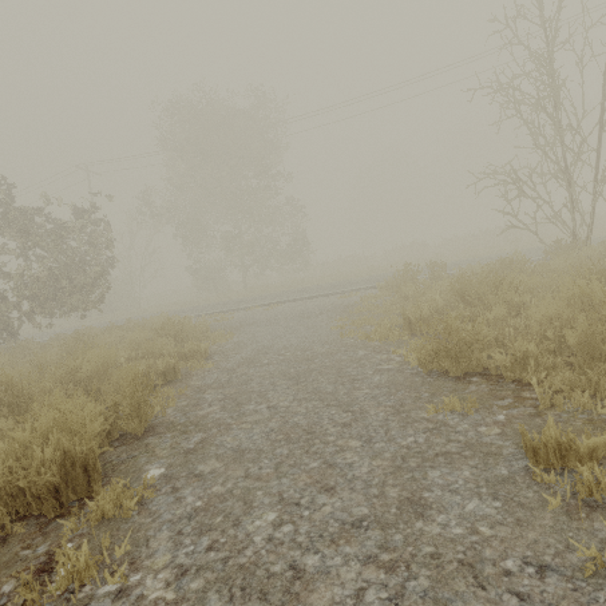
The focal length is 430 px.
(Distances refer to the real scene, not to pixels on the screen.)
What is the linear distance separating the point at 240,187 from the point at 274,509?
27.3m

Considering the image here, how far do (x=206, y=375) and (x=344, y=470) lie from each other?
4179 millimetres

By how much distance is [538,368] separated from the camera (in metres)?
3.88

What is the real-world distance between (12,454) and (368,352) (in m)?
4.31

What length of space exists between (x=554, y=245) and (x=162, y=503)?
10990 mm

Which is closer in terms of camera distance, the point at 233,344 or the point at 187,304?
the point at 233,344

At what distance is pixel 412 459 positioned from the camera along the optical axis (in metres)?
2.81

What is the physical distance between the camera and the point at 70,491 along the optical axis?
308 centimetres

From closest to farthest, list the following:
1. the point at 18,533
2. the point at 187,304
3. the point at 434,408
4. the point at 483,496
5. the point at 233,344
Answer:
the point at 483,496 < the point at 18,533 < the point at 434,408 < the point at 233,344 < the point at 187,304

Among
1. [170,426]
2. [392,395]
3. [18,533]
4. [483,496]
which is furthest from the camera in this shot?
[170,426]

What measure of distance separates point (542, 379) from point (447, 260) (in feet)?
67.0

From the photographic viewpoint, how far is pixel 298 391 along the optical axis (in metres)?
4.83

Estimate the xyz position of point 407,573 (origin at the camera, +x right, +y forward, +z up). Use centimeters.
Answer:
(44, 184, -114)

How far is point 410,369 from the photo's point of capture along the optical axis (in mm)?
4877

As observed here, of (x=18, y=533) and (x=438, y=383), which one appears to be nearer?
(x=18, y=533)

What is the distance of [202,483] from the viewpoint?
9.82 ft

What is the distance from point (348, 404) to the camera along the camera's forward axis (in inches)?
161

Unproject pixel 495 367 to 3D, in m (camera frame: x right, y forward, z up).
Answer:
(1.95, 4.41, -0.65)

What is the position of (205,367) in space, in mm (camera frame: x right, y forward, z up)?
(-1653, 7189, -1078)

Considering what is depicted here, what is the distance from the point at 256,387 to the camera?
17.5 feet

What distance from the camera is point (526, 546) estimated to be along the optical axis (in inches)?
73.7

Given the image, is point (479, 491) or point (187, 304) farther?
point (187, 304)
